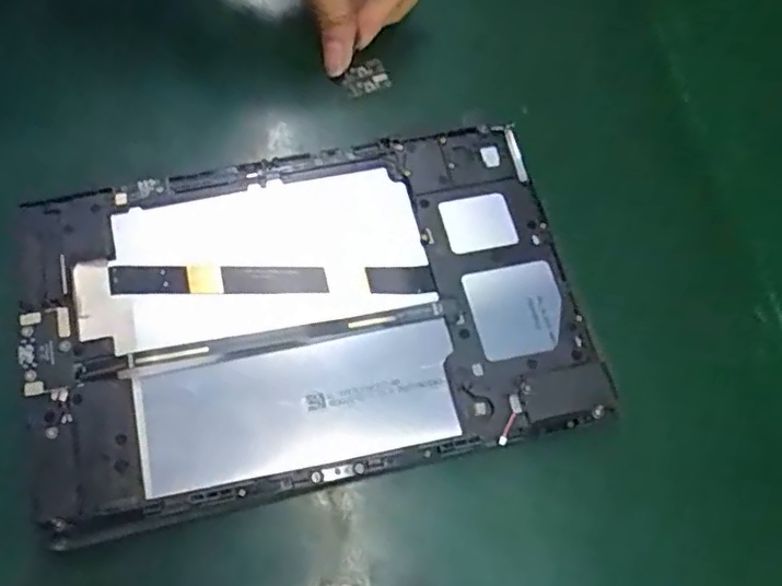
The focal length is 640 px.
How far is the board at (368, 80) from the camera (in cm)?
33.6
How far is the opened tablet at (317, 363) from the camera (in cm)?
27.8
